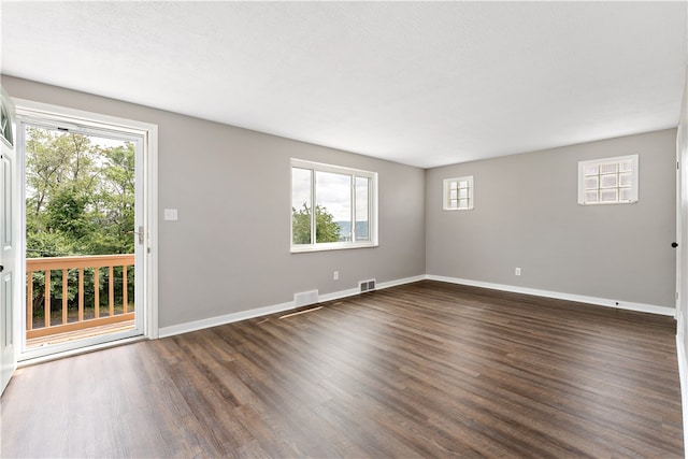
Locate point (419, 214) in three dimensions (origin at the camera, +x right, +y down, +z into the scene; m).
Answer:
(1.58, -0.31, 6.57)

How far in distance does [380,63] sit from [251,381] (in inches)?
101

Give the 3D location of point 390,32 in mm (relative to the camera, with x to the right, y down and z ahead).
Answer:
(292, -1229, 1972)

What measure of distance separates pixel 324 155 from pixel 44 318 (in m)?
3.85

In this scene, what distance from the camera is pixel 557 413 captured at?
76.8 inches

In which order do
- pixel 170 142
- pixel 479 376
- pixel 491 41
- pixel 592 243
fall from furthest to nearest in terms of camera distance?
pixel 592 243
pixel 170 142
pixel 479 376
pixel 491 41

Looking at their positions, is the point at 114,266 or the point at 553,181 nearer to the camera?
the point at 114,266

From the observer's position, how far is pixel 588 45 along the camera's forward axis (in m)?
2.10

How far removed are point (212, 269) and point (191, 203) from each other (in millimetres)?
782

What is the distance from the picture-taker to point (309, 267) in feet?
15.3

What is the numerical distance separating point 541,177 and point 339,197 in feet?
10.7

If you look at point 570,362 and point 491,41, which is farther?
point 570,362

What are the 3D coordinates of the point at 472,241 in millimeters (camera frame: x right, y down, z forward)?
(2414, 222, 5930)

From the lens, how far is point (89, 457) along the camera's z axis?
5.27 feet

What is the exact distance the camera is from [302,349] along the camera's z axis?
2.96m

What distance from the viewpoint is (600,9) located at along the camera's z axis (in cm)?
175

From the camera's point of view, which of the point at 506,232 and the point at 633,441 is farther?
the point at 506,232

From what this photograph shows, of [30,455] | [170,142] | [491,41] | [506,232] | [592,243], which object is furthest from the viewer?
[506,232]

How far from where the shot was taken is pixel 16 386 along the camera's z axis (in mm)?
2301

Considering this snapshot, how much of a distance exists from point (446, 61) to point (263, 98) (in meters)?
1.68

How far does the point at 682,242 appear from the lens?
2.90 metres

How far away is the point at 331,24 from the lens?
189cm

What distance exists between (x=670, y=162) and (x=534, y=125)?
188 cm
